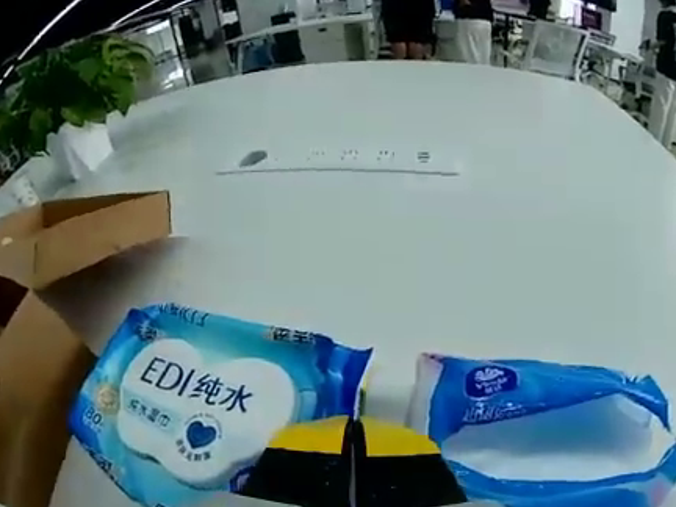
the depth at the spot at pixel (277, 219)? Roughly 324 millimeters from the viewpoint.
Can you tell me which is farther away, the spot at pixel (374, 413) or the spot at pixel (118, 265)? I think the spot at pixel (118, 265).
For this image, determine the depth of the spot at pixel (571, 262). Looks like 233 millimeters.
camera to the spot at pixel (280, 43) distance pls Its depth is about 3651 millimeters.
Which sits closer to the camera, the spot at pixel (468, 315) or the spot at pixel (127, 304), in this frame? That would be the spot at pixel (468, 315).
